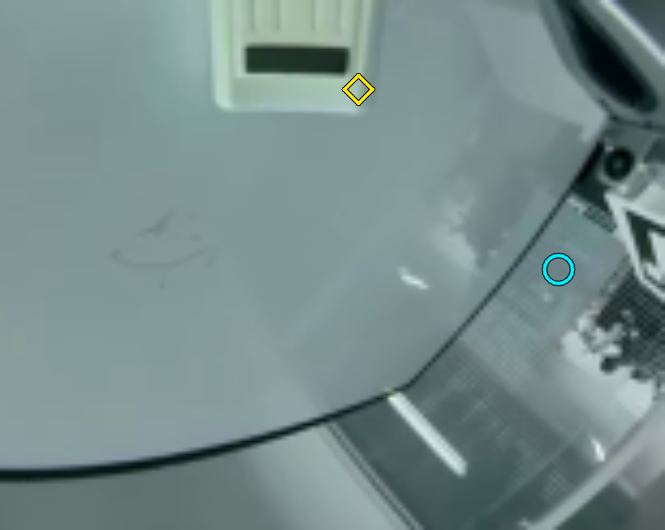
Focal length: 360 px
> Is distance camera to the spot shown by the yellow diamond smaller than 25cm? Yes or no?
yes
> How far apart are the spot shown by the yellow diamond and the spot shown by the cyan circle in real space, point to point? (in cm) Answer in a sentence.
My estimate is 152.3cm.
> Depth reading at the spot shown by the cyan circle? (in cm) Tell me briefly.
136.3cm.
